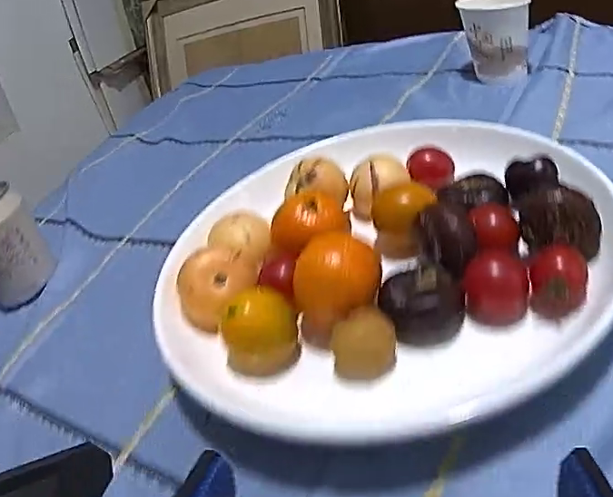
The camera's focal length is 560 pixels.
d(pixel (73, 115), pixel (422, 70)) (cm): 126.5
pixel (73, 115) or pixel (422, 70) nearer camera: pixel (422, 70)
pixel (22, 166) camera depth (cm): 141.6
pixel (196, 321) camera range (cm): 29.4
